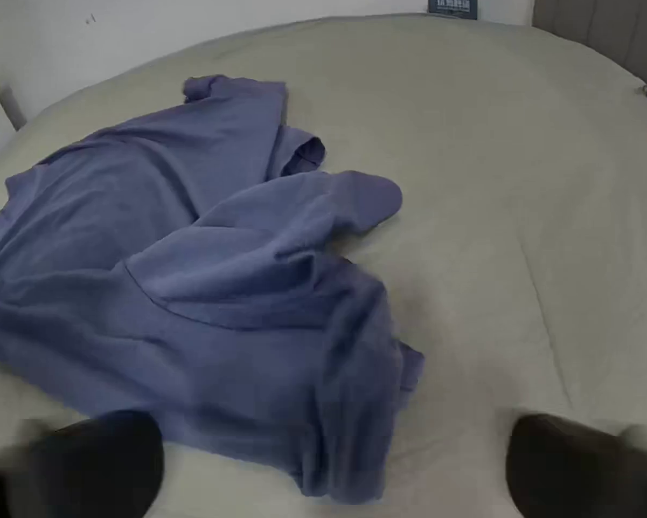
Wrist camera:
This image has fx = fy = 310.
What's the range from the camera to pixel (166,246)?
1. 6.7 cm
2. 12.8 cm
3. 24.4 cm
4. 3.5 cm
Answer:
3. 24.4 cm
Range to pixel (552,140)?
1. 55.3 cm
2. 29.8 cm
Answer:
2. 29.8 cm
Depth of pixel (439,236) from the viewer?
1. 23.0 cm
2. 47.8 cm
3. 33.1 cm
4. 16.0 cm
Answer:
1. 23.0 cm
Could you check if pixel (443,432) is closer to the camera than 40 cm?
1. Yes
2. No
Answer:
1. Yes
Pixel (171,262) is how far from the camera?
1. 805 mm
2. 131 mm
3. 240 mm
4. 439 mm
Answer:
3. 240 mm
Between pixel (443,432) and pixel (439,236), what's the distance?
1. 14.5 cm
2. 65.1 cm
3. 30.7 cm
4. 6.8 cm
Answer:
1. 14.5 cm
